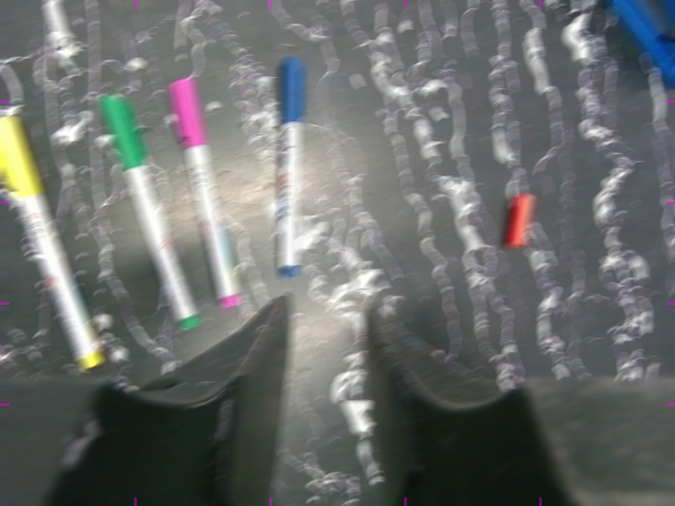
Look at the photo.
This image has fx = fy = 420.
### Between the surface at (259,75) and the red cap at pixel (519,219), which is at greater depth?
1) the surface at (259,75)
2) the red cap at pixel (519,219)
2

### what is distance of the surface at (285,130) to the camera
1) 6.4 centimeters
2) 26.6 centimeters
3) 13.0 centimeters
2

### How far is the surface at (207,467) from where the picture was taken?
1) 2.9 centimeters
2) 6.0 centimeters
2

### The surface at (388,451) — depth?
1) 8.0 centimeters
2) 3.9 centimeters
1

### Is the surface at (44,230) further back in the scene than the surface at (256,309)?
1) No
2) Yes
1

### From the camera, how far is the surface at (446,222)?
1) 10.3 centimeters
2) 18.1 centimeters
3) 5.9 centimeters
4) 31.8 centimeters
4

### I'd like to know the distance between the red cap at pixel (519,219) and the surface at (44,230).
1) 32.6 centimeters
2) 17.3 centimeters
1

